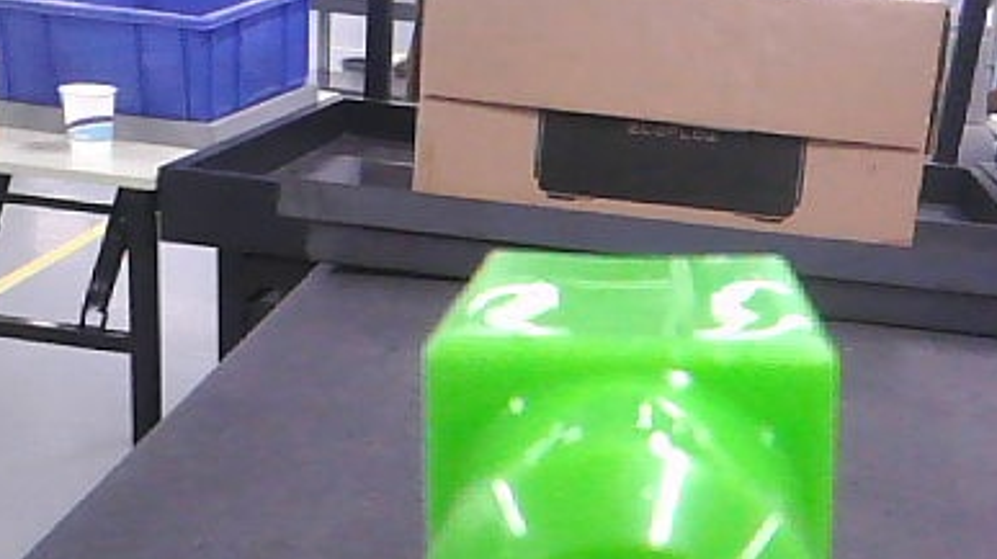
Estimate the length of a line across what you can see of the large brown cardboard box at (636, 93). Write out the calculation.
Actual size ~ 43.5 cm
Opposite edges: (421, 71), (929, 123)
Apparent size = sqrt((929 - 421)**2 + (123 - 71)**2) = 511 px
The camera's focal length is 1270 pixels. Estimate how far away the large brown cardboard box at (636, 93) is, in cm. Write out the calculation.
Depth = focal length * actual size / apparent size = 1270 * 43.5 / 511 = 108.1 cm
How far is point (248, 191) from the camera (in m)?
1.49
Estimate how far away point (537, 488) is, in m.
0.09
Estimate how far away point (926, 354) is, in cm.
106.9
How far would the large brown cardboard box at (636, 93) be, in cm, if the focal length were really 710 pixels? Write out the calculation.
Depth = focal length * actual size / apparent size = 710 * 43.5 / 511 = 60.4 cm
